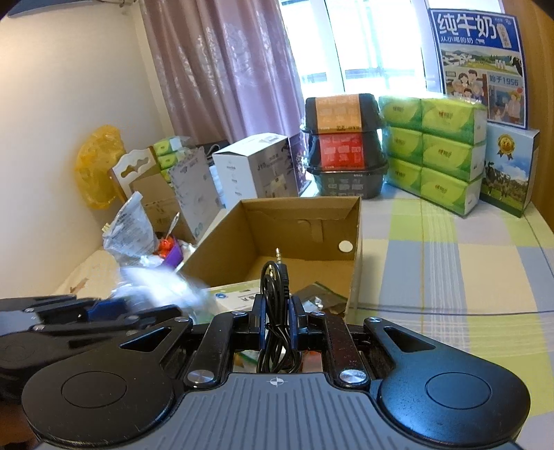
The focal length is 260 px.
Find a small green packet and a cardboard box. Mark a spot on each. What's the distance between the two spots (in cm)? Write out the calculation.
Small green packet: at (401, 143), depth ≈ 55.3 cm
Cardboard box: at (255, 168), depth ≈ 52.5 cm
Offset across the image ≈ 36.2 cm
Depth offset = 55.3 - 52.5 = 2.8 cm
Straight-line distance = √(offset across the image² + depth offset²) = √(36.2² + 2.8²) = 36.3 cm
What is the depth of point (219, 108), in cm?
150.0
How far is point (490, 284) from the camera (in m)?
0.32
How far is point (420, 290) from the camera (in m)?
0.36
